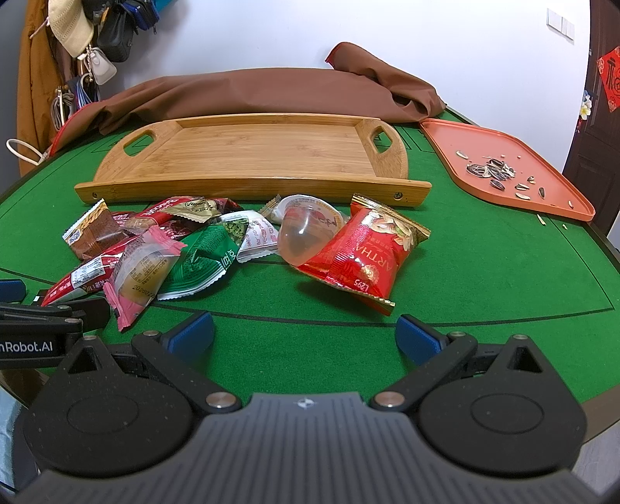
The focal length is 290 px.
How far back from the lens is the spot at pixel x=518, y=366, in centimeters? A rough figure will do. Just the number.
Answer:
7
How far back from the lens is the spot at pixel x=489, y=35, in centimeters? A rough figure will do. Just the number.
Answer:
70
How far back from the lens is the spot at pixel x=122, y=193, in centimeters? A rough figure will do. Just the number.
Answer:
25
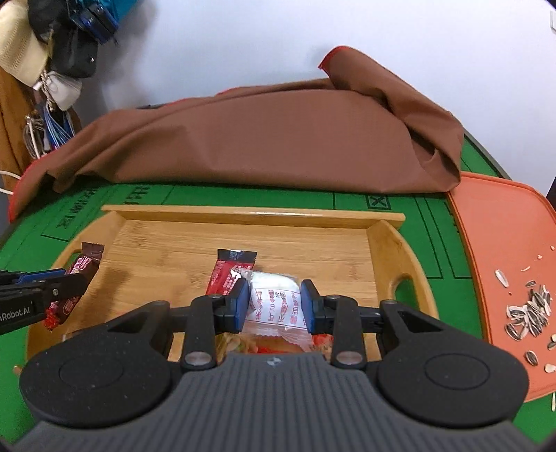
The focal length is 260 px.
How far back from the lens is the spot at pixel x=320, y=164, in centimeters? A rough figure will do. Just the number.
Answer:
33
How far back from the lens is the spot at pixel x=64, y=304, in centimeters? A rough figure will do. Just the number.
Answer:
15
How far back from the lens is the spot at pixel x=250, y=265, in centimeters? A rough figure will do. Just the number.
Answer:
21
